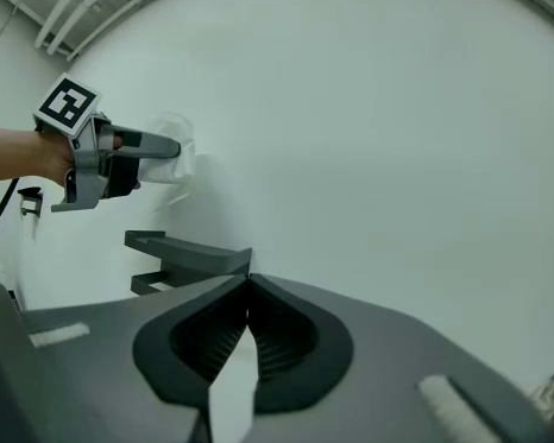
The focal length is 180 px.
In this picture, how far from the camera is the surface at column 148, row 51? 14.0 in
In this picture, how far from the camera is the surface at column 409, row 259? 10.0 in
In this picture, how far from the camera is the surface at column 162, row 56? 13.5 in
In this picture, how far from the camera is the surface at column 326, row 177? 10.8 in
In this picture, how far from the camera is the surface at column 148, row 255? 13.0 in
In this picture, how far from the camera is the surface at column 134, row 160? 7.8 in
